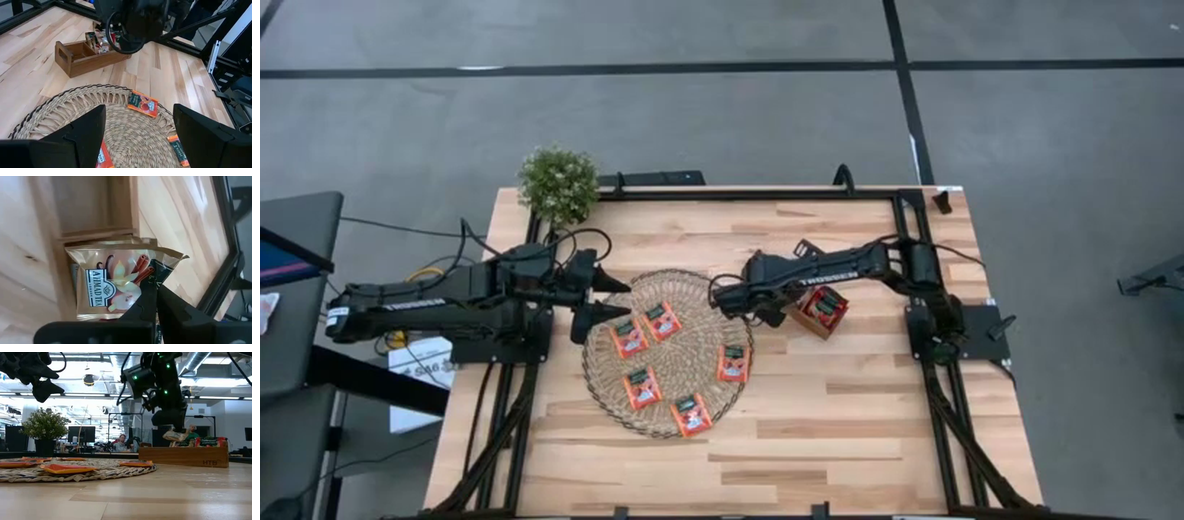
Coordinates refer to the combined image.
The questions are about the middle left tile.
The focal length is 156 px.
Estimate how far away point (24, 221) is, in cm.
13.3
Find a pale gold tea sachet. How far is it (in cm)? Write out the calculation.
Pixel: (109, 283)
Opposite edges: (76, 284), (171, 271)
Size in pixels = √((171 − 76)² + (284 − 271)²) = 96 px
Actual size ≈ 6.5 cm
Depth = focal length × actual size / size in pixels = 156 × 6.5 / 96 = 10.6 cm
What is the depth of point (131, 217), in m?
0.142
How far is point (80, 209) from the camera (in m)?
0.155
